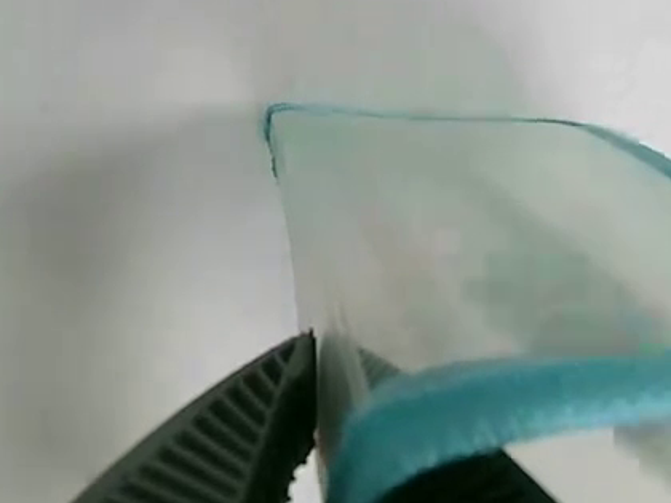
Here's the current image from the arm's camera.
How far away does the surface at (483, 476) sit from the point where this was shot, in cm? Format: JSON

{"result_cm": 9.5}

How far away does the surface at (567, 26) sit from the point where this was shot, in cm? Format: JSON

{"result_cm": 32.3}

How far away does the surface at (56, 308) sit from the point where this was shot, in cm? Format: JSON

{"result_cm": 29.7}

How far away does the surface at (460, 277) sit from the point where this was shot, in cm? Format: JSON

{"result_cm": 27.5}

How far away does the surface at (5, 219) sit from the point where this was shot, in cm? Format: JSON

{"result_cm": 29.8}

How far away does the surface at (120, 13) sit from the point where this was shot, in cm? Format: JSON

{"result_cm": 30.9}

